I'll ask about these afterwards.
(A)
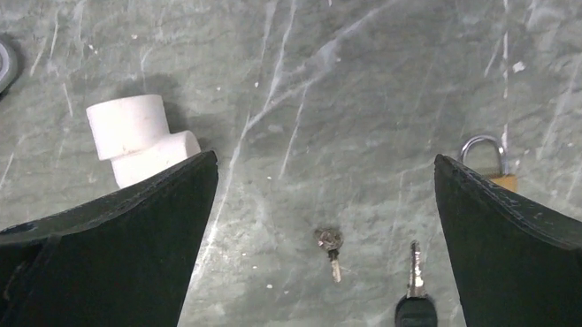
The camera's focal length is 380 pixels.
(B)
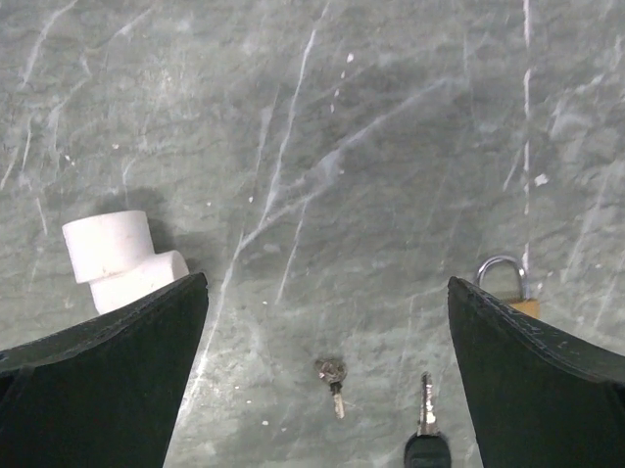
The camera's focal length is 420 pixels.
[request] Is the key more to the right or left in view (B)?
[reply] right
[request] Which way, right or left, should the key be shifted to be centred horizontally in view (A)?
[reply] left
